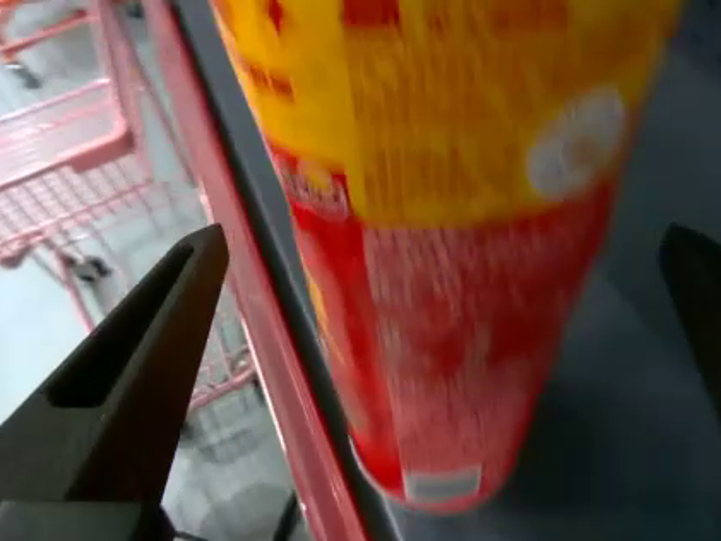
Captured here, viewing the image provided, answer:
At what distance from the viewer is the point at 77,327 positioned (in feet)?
4.534

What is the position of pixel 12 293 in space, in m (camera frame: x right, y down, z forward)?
(-0.878, 0.059, 1.480)

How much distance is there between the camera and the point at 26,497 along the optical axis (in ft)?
0.217

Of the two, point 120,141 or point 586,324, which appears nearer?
point 586,324

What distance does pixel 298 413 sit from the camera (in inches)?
9.51

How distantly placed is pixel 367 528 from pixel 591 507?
0.082 m

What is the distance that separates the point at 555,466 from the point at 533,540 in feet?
0.093

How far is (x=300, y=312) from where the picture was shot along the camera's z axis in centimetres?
26.2

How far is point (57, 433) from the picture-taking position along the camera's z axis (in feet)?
0.244

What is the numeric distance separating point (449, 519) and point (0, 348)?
4.923 ft

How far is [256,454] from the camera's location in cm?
118.2

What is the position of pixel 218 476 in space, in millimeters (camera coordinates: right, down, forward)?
(-288, 424, 1174)

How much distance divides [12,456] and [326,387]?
177 millimetres

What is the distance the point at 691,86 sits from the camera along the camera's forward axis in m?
0.332

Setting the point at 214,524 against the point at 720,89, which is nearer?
the point at 720,89

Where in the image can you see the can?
[434, 228]

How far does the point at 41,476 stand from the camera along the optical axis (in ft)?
0.225

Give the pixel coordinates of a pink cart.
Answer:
(5,160)

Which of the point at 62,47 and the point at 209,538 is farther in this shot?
the point at 62,47
